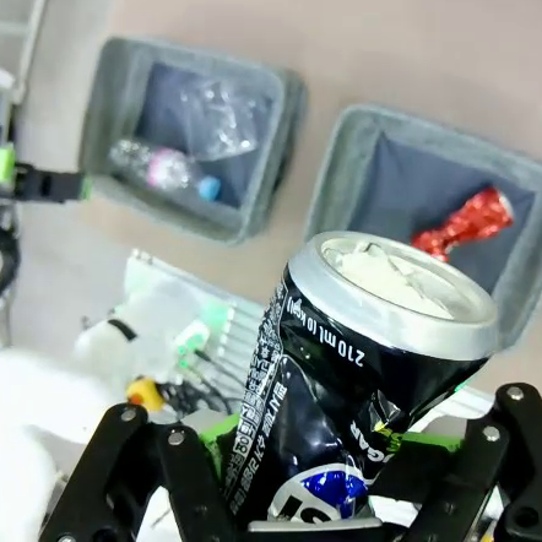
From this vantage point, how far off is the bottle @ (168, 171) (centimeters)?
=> ~58.2 centimeters
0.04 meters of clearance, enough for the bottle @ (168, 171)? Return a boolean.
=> False
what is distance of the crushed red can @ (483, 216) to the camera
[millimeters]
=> ~482 millimeters
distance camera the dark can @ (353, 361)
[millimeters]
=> ~88 millimeters
